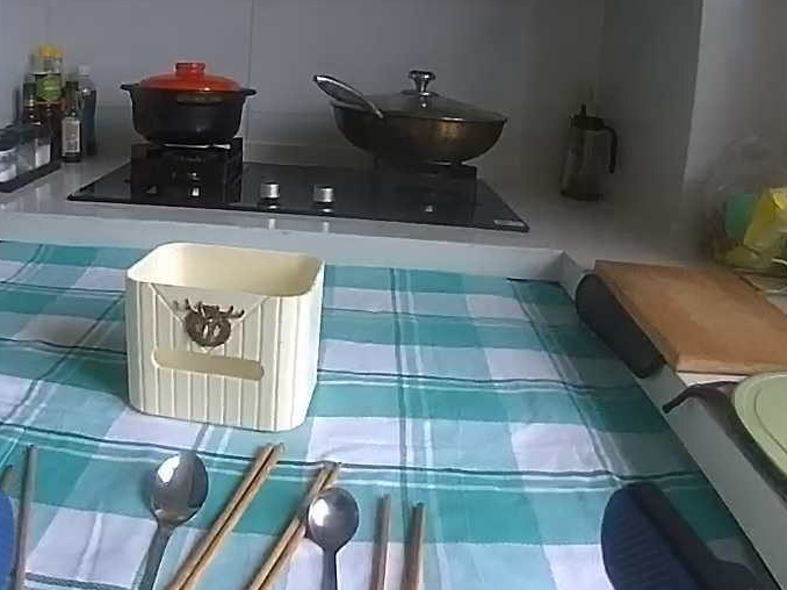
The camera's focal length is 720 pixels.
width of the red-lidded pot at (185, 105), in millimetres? 207 mm
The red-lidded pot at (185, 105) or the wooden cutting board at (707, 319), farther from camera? the red-lidded pot
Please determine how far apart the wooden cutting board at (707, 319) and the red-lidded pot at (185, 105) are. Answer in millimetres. 909 mm
